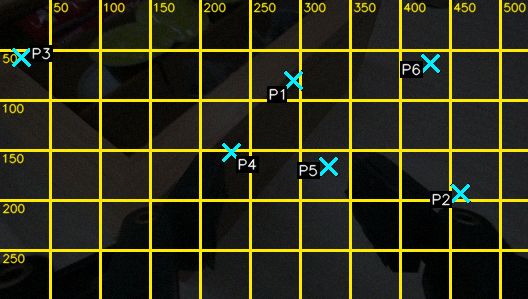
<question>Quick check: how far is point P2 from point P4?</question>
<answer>17.0 cm</answer>
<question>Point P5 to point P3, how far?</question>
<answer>24.9 cm</answer>
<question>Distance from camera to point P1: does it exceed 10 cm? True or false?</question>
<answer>true</answer>
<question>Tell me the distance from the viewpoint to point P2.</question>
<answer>19.0 cm</answer>
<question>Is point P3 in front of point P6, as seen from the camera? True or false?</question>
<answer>true</answer>
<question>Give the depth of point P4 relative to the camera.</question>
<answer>12.3 cm</answer>
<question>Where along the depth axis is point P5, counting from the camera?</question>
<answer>20.6 cm</answer>
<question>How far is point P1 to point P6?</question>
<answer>20.8 cm</answer>
